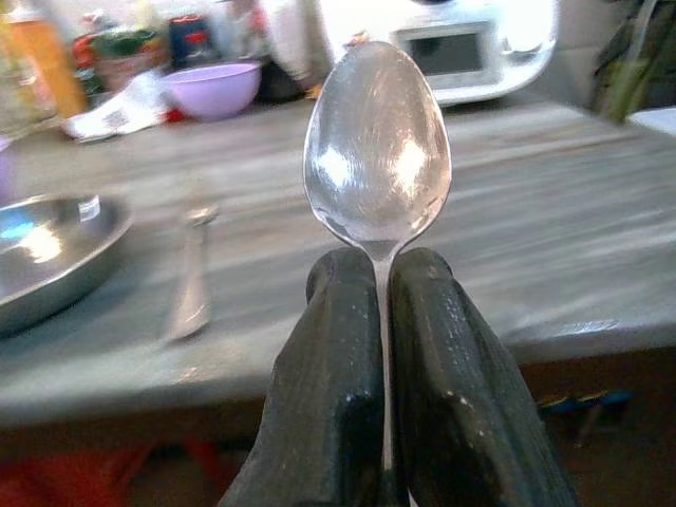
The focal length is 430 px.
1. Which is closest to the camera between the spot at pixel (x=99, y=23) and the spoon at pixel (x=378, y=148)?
the spoon at pixel (x=378, y=148)
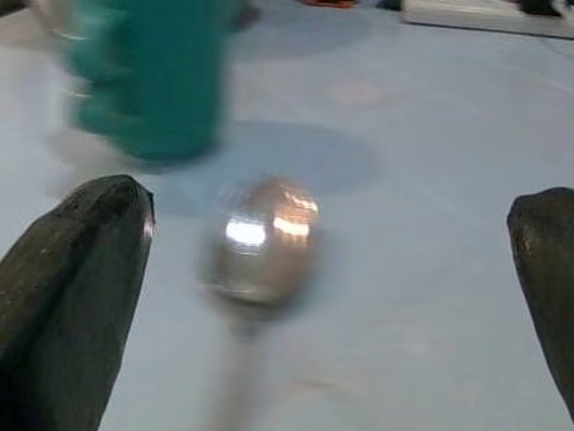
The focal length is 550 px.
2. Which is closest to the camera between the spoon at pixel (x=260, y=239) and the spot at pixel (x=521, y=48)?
the spoon at pixel (x=260, y=239)
